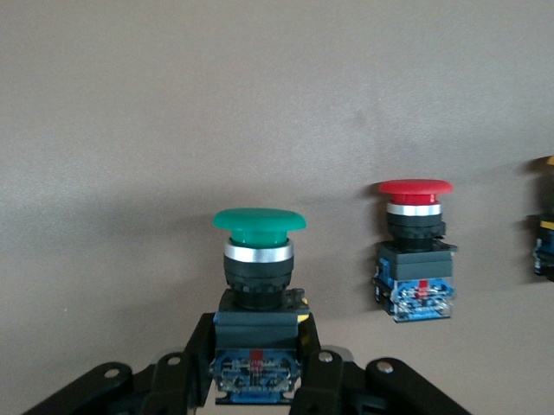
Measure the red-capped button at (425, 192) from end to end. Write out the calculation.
Real span ≈ 3.5 cm
Opposite edges: (382, 192), (450, 192)
Apparent span = 450 - 382 = 68 px
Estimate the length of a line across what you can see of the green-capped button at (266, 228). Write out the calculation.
Real span ≈ 3.2 cm
Opposite edges: (222, 228), (302, 228)
Apparent span = 302 - 222 = 80 px
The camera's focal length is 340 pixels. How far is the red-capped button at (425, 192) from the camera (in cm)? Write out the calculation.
Depth = focal length * real span / apparent span = 340 * 3.5 / 68 = 17.5 cm
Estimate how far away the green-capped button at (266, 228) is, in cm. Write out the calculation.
Depth = focal length * real span / apparent span = 340 * 3.2 / 80 = 13.6 cm
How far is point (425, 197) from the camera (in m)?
0.179
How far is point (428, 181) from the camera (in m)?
0.185
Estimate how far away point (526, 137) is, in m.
0.206
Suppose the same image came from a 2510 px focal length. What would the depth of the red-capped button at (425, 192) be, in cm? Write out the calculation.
Depth = focal length * real span / apparent span = 2510 * 3.5 / 68 = 129.2 cm
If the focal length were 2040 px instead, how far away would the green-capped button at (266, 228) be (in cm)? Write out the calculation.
Depth = focal length * real span / apparent span = 2040 * 3.2 / 80 = 81.6 cm
